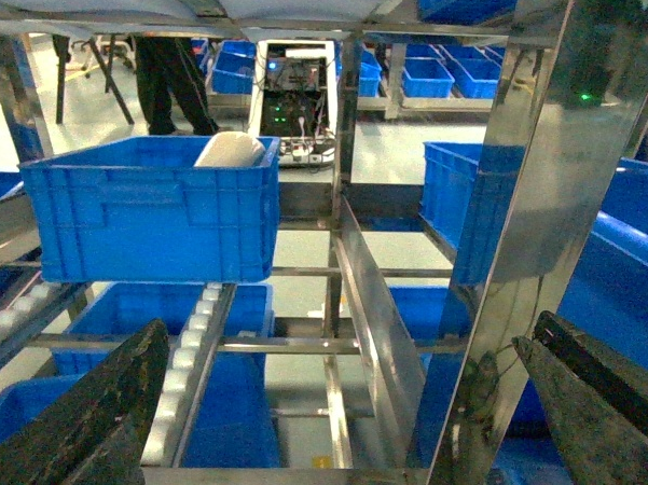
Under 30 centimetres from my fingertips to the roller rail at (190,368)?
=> No.
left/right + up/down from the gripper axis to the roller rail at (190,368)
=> Left: 13.5 centimetres, then down: 27.7 centimetres.
